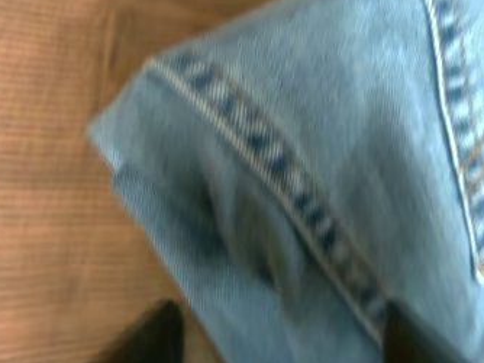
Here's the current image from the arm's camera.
measured fingertip distance to the denim at [391, 145] (centimetres): 8.1
